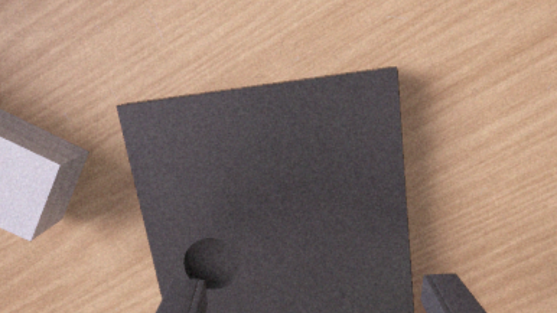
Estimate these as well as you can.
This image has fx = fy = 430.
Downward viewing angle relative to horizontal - 77°
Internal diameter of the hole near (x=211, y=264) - 2.4cm
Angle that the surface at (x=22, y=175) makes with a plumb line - 90°
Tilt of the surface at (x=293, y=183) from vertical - 90°
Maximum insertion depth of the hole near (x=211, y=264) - 0.7cm
